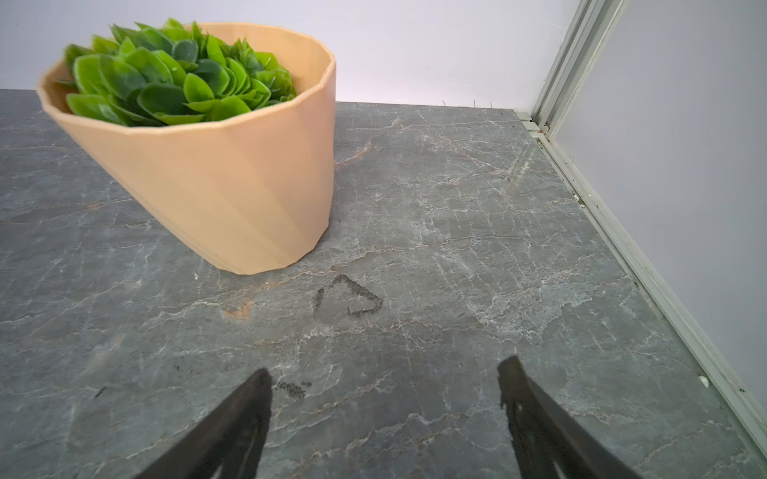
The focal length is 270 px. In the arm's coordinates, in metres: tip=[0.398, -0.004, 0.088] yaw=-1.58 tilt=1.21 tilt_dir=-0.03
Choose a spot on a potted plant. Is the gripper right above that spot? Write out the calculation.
Potted plant: pixel (187, 113)
Spot straight below the gripper: (381, 425)
Offset right in the image ~ -0.095 m
Offset up in the image ~ 0.099 m
Image right, in the arm's axes = (cos(yaw), sin(yaw)) = (cos(-1.58), sin(-1.58)) = (-0.009, -1.000)
Image up, in the arm's axes = (-sin(yaw), cos(yaw)) = (1.000, -0.009)
Move = offset right * image right + offset up * image up = -0.095 * (-0.009, -1.000) + 0.099 * (1.000, -0.009) = (0.100, 0.094) m
New position = tip + move = (0.398, -0.004) + (0.100, 0.094) = (0.498, 0.090) m
Distance to move = sqrt(0.100**2 + 0.094**2) = 0.137 m
Lined up (within 0.02 m)? 0.137 >= 0.02, so no
